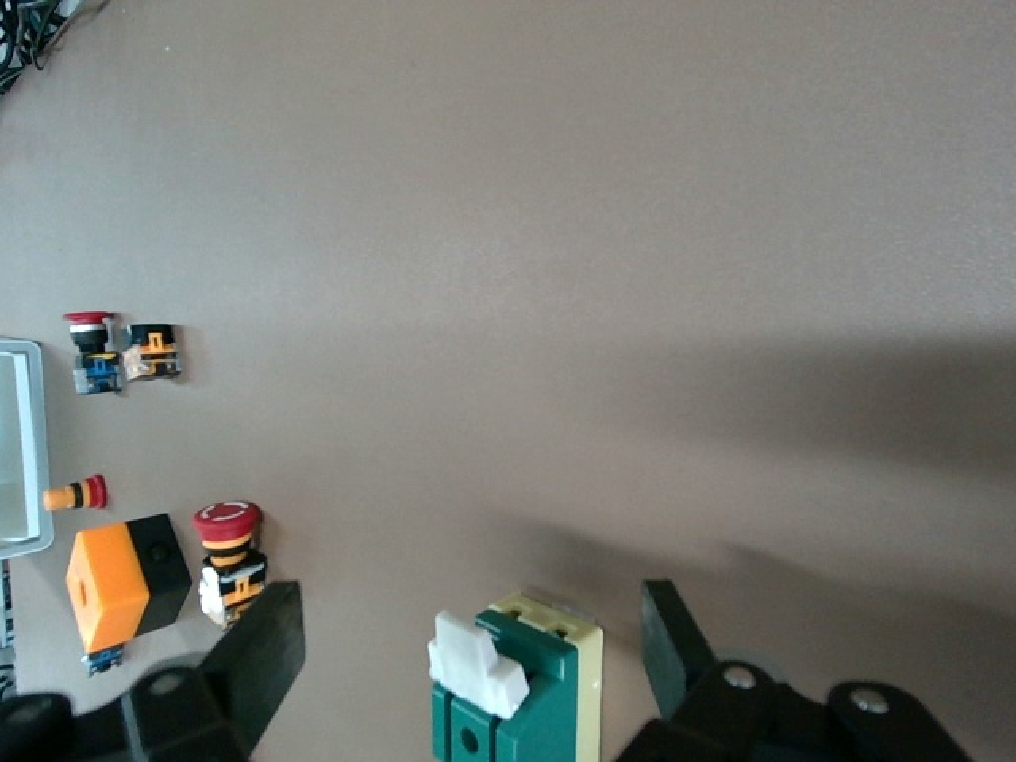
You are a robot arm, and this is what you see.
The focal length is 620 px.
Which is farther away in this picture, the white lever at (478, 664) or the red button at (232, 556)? the red button
